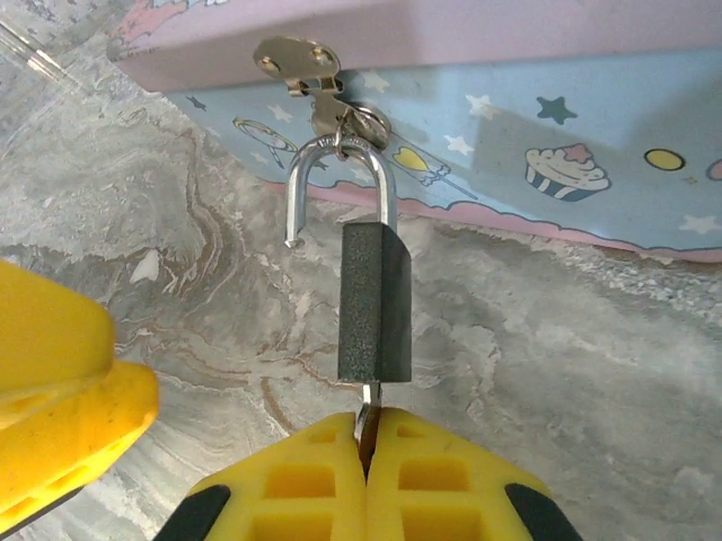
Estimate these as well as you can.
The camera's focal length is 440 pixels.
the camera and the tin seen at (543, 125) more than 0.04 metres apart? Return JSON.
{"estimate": true}

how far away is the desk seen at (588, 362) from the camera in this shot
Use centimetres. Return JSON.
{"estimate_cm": 9.8}

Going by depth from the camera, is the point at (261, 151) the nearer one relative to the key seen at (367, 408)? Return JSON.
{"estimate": false}

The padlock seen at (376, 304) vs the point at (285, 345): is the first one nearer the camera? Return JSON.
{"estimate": true}

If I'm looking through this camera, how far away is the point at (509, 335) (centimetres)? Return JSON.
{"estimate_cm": 10.9}

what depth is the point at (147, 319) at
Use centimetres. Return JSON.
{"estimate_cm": 19.1}

